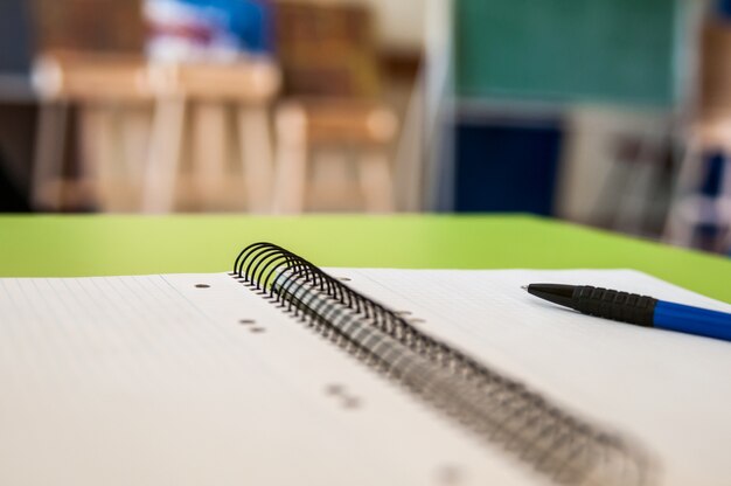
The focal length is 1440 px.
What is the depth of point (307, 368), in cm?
52.5
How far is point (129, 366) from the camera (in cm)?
52.5
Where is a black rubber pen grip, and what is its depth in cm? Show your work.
Location: (614, 305)
Edges: (572, 296), (654, 312)
Span in the image = sqrt((654 - 572)**2 + (312 - 296)**2) = 84 px
Physical span ~ 3.2 cm
Depth = focal length * physical span / span in the image = 1440 * 3.2 / 84 = 54.9 cm
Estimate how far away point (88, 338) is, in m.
0.533
